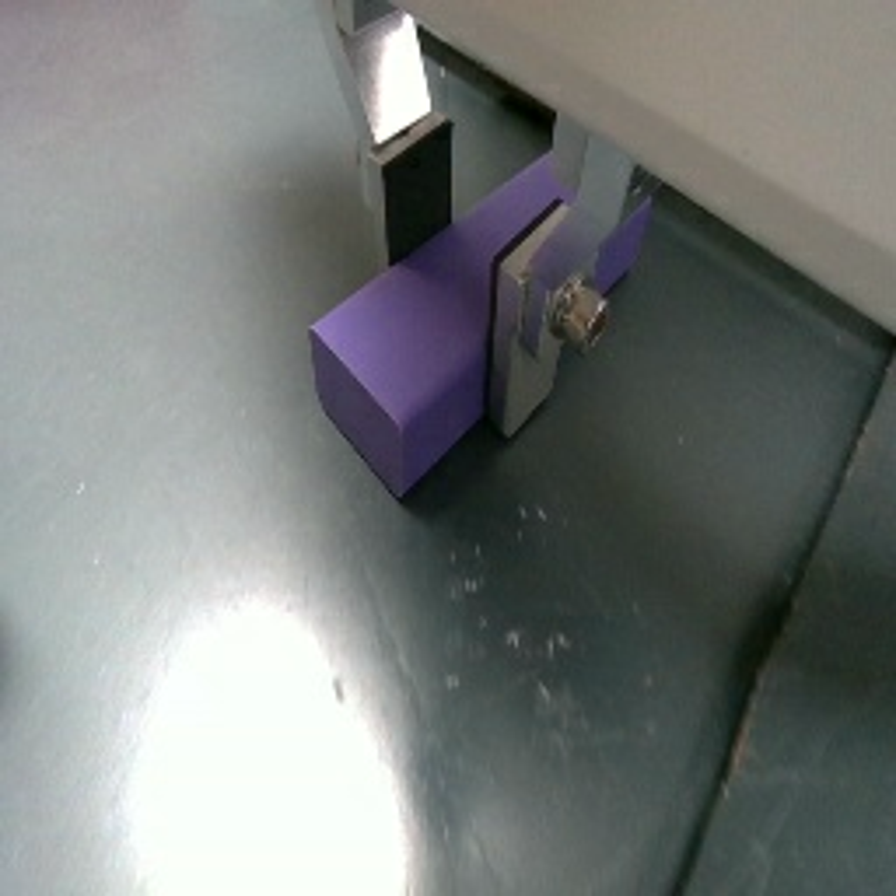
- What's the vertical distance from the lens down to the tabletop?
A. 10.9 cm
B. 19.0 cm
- A
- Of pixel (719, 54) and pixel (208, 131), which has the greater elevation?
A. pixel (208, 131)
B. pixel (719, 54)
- B
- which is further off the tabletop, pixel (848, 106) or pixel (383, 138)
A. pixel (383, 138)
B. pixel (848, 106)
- B
